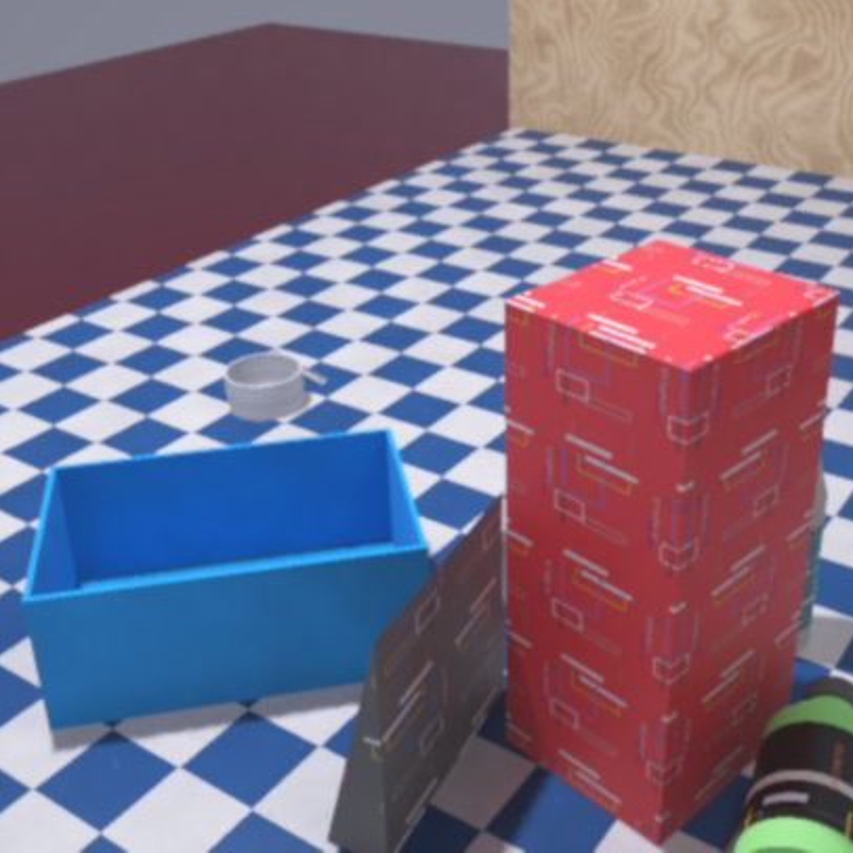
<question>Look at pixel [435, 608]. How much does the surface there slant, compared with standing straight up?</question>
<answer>0 deg</answer>
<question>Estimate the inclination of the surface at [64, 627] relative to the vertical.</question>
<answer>0 deg</answer>
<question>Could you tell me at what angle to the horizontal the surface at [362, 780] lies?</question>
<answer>90 deg</answer>
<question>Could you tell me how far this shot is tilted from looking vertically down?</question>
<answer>61 deg</answer>
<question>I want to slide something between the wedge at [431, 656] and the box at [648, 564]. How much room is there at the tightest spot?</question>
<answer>1.7 centimetres</answer>
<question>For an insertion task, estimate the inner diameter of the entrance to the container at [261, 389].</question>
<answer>5.6 centimetres</answer>
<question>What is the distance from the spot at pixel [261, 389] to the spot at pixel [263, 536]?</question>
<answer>18.2 centimetres</answer>
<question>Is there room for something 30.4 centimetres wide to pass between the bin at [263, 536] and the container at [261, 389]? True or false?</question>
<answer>false</answer>
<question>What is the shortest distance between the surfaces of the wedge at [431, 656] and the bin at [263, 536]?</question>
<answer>0.8 centimetres</answer>
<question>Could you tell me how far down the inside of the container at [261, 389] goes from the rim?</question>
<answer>2.6 centimetres</answer>
